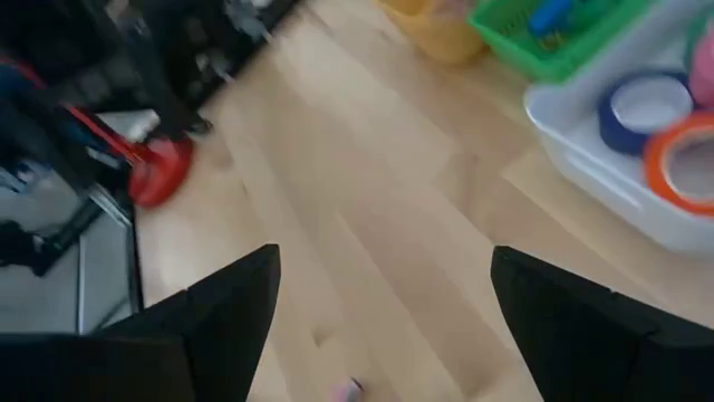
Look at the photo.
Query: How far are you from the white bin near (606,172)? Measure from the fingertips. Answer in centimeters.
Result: about 17.9 cm
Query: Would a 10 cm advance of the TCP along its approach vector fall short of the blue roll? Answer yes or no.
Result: yes
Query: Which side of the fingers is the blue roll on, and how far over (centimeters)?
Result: 18.4 cm right
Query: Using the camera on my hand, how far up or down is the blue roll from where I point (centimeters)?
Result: 0.5 cm up
